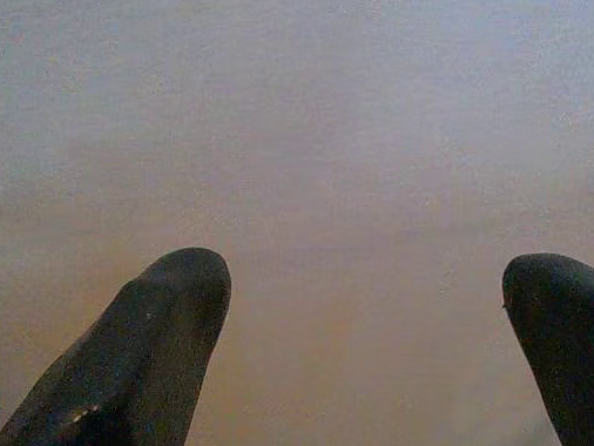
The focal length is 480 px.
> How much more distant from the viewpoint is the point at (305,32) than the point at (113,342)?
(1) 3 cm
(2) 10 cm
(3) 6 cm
2
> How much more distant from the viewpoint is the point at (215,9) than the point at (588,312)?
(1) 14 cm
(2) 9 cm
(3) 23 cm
2
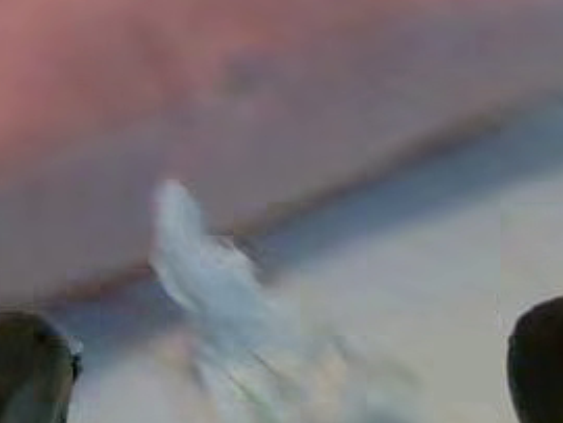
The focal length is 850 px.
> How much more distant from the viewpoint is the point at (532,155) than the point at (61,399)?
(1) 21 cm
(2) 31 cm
2
